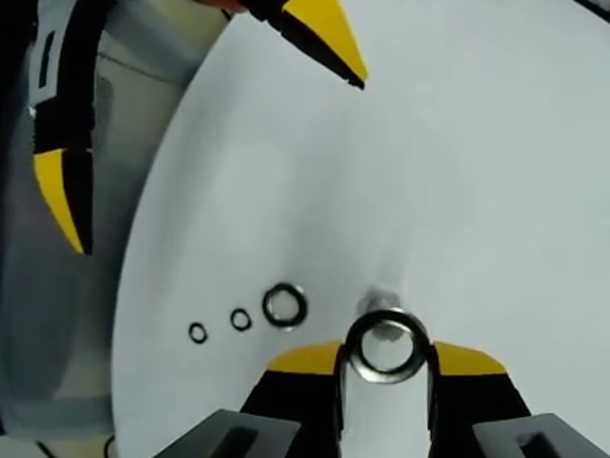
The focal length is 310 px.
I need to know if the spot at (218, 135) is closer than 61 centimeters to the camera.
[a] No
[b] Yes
[b]
